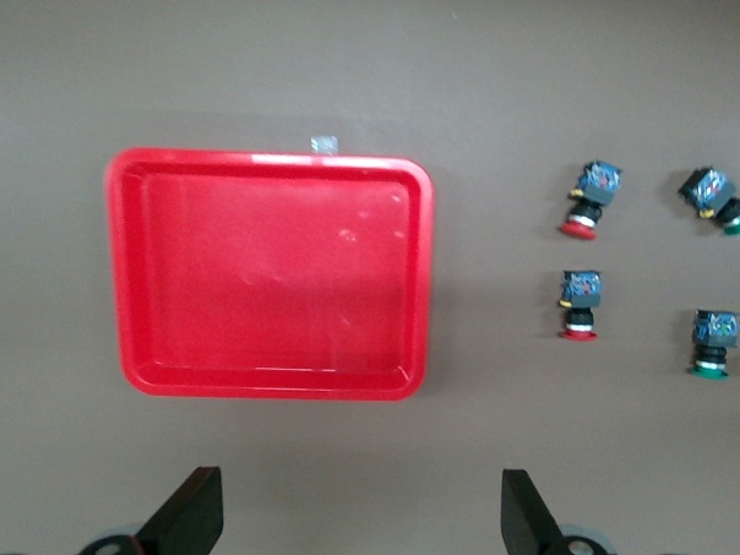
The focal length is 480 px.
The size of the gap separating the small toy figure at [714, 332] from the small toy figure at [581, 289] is 12.3 centimeters.
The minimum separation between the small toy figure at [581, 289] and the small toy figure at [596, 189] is 3.6 centimeters.
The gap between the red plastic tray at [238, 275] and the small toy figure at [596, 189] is 13.9 centimeters.
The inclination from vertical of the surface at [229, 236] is 89 deg.
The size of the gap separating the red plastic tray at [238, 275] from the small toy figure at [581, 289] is 14.7 centimeters.
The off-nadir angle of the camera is 9 deg.
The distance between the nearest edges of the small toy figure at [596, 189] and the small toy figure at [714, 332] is 16.8 centimeters.
